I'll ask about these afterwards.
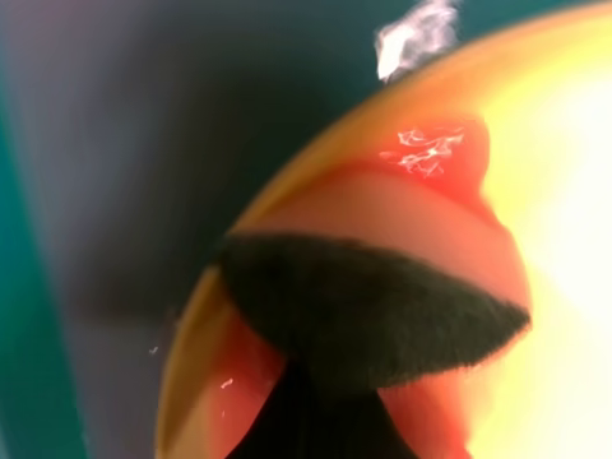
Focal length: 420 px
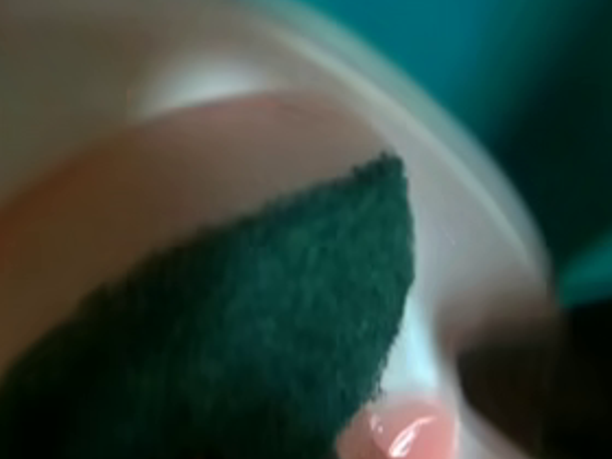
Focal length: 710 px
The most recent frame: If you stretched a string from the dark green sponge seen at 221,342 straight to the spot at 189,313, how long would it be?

About 0.4 cm.

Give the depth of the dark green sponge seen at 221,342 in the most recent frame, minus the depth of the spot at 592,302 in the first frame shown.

-2.4 cm.

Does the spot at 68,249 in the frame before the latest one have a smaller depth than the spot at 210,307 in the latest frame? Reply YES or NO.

NO.

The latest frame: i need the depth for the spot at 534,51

About 10.6 cm.

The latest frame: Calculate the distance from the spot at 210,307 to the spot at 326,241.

About 1.4 cm.

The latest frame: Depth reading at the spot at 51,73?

About 7.8 cm.

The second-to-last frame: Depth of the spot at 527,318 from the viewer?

About 9.5 cm.

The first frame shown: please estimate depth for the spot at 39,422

About 9.8 cm.

